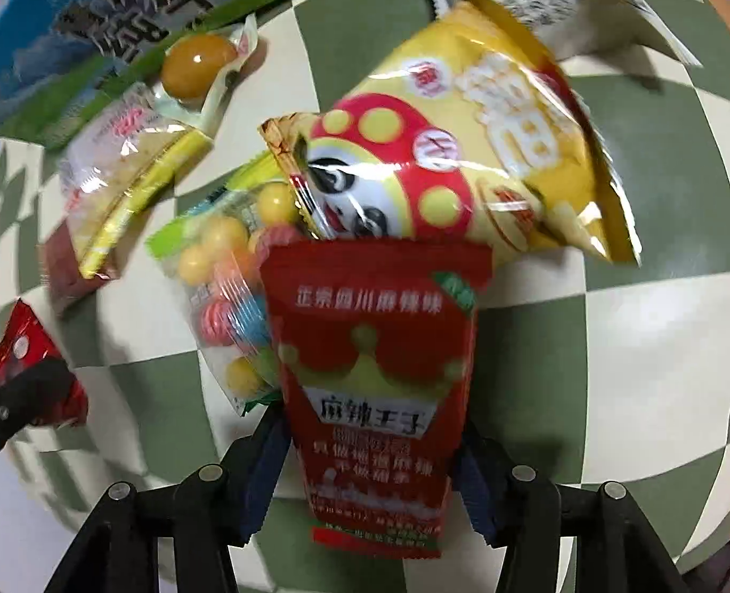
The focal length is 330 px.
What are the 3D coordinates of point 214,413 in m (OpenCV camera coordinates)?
(-0.069, 0.052, 0.133)

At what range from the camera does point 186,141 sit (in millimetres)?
123

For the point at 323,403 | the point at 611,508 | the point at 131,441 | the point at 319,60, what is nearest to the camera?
the point at 611,508

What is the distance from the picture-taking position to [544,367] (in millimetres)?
95

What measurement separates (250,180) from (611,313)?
13.1 cm

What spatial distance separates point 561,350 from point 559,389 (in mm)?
14

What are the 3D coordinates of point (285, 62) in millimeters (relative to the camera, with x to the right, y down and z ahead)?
(-35, -107, 119)

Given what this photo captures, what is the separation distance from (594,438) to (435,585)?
0.10 m

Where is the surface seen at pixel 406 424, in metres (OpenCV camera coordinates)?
(0.011, 0.034, 0.084)

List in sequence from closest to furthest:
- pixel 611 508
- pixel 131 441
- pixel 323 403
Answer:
pixel 611 508
pixel 323 403
pixel 131 441

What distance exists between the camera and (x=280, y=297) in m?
0.08

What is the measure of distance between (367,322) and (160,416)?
140 mm

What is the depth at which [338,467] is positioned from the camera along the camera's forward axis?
95mm

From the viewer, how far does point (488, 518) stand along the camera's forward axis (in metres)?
0.06

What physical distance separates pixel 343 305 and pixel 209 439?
11.0 cm

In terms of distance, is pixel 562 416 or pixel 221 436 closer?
pixel 562 416

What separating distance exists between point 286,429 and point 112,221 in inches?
5.25

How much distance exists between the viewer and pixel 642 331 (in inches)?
3.27

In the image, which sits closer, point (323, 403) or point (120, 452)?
point (323, 403)

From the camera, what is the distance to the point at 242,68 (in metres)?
0.12

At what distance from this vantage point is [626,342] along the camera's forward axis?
8.6 centimetres

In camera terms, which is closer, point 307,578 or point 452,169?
point 452,169

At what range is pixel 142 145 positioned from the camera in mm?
120
